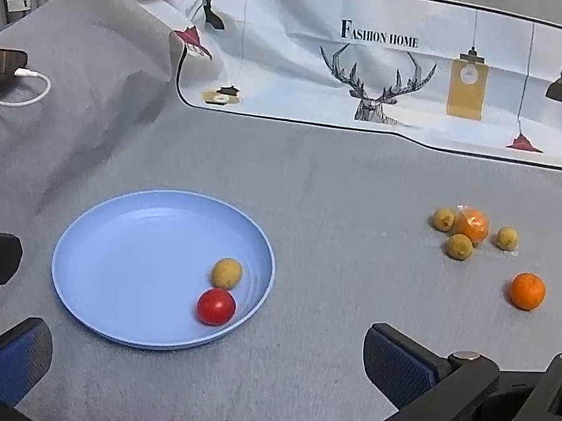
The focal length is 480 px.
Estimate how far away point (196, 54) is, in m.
0.657
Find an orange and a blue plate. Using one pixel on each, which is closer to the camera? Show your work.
Orange: pixel (525, 289), depth ≈ 39.3 cm
Blue plate: pixel (132, 266), depth ≈ 43.8 cm
Compare the depths: 39.3 < 43.8
Closer to the camera: orange
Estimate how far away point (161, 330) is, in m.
0.382
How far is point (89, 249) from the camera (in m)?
0.447
